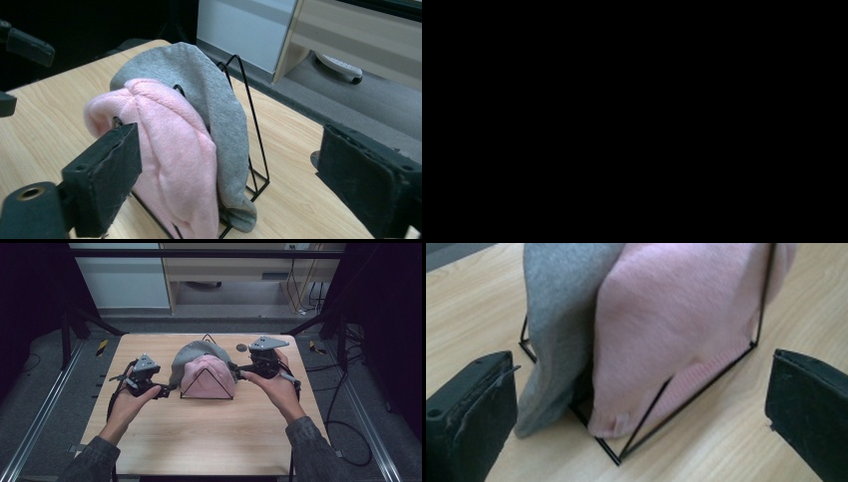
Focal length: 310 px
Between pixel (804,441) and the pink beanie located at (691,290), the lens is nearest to pixel (804,441).
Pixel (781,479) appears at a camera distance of 25.6cm.
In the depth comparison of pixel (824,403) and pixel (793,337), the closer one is pixel (824,403).
